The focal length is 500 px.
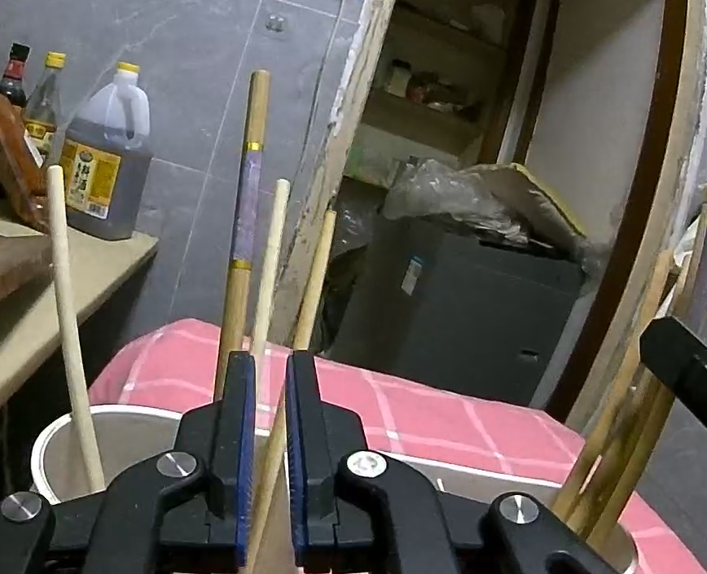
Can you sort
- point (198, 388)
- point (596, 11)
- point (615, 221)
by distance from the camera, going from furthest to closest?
point (596, 11) → point (615, 221) → point (198, 388)

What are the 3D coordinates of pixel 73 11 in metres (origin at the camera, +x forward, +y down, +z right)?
(0.620, -0.441, -0.435)

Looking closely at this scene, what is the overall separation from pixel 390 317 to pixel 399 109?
1.067m

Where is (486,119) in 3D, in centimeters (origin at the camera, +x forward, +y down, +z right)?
(207.5, -71.8, 60.9)

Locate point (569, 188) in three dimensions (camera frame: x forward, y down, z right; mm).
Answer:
(1563, -311, 743)

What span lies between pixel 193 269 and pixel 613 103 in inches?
53.62

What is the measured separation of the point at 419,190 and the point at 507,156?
87.7 cm

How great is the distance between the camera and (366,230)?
1.976 metres

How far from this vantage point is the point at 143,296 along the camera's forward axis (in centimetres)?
77.5

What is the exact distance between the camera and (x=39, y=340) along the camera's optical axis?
34.6cm

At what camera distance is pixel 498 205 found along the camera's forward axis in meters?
1.357

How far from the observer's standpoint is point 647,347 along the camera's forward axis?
144mm

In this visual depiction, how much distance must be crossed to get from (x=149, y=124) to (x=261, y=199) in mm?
215

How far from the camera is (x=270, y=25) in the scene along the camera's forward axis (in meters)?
0.688

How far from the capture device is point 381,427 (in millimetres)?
404

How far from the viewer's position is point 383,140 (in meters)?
2.083

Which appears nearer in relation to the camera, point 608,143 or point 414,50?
point 608,143

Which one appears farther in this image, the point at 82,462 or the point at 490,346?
the point at 490,346

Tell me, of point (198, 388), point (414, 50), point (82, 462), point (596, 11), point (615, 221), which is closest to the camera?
point (82, 462)

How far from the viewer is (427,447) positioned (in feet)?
1.308

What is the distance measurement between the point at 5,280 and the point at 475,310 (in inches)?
45.47

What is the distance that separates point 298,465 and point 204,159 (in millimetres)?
720

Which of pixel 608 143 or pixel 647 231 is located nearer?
pixel 647 231
